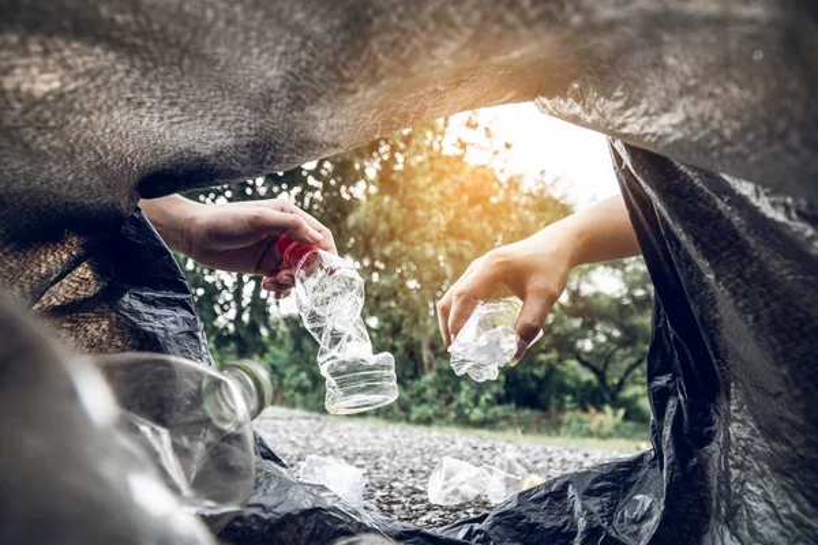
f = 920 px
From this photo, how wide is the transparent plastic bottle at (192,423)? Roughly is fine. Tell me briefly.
Maybe 2in.
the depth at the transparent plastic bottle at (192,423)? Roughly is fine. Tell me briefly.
15in from the camera.
